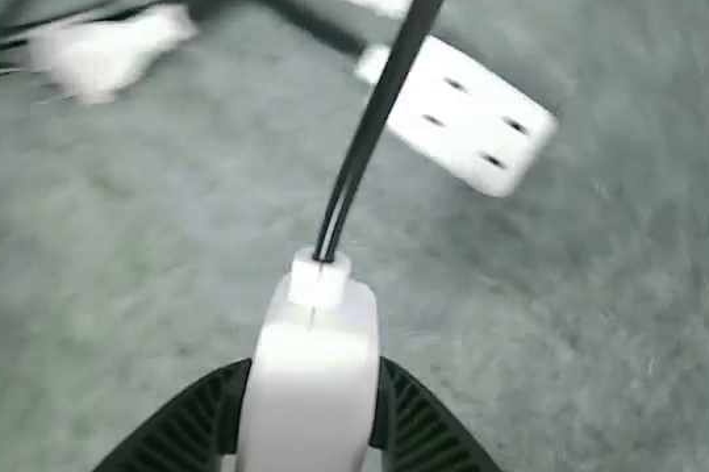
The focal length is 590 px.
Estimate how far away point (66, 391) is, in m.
0.221
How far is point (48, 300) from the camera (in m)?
0.210
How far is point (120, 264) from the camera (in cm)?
20.7
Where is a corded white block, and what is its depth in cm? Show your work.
Position in the image: (305, 413)
Edges: (242, 402), (373, 427)
Size in pixels = √((373 − 242)² + (427 − 402)²) = 133 px
Real size ≈ 2.6 cm
Distance from the camera = focal length × real size / size in pixels = 590 × 2.6 / 133 = 11.5 cm
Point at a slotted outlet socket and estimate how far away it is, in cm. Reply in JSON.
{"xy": [463, 113], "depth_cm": 19.4}
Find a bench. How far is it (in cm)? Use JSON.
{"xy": [588, 360], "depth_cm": 22.4}
